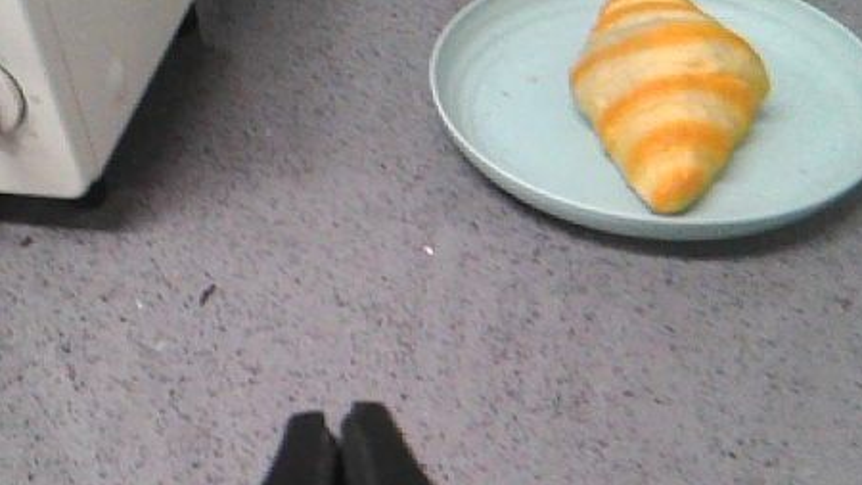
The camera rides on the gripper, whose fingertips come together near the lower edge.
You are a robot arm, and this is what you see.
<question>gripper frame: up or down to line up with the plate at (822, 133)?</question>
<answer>Down</answer>
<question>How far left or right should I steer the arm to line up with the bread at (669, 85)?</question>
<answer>14.2 centimetres to the right</answer>
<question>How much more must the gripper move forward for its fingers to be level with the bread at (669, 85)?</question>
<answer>29.5 centimetres</answer>
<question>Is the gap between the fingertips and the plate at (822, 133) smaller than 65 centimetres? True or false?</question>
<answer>True</answer>
